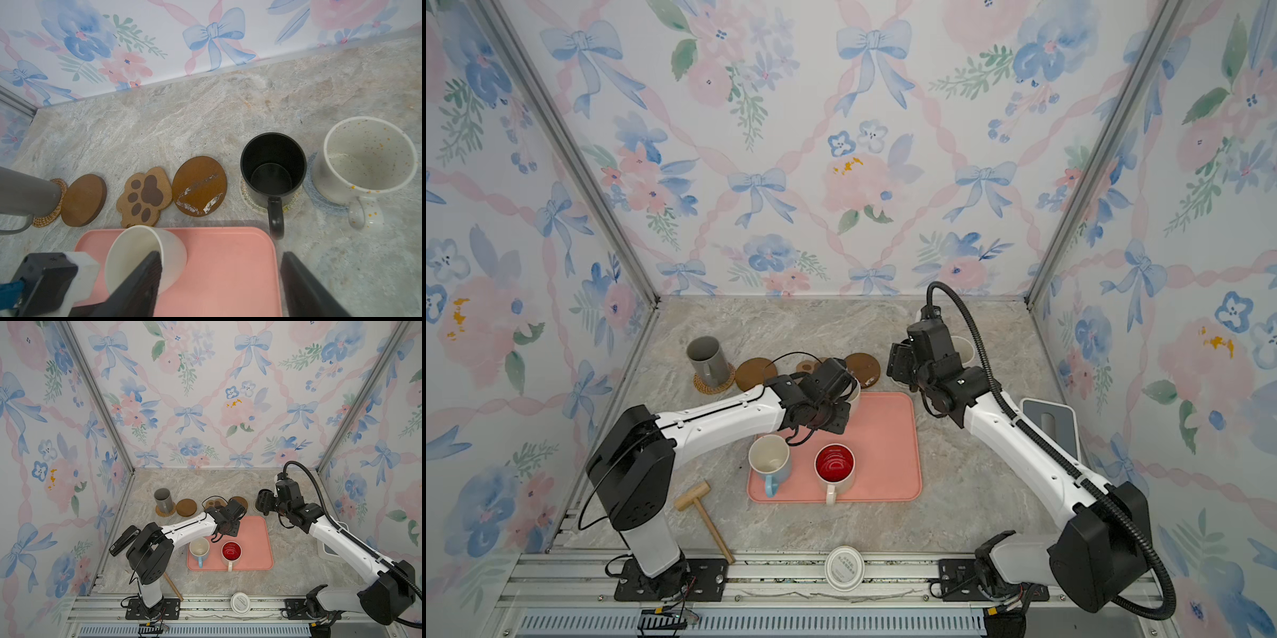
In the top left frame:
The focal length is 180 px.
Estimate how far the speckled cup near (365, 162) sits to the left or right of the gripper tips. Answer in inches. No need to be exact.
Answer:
9 in right
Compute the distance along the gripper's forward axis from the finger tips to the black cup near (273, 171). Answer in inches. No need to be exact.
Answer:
8 in
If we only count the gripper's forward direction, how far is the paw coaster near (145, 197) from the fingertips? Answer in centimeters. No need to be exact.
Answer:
24 cm
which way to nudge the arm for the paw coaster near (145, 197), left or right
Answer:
Left
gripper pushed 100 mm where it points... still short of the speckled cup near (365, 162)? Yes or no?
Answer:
Yes
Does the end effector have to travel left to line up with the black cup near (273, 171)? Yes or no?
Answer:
No
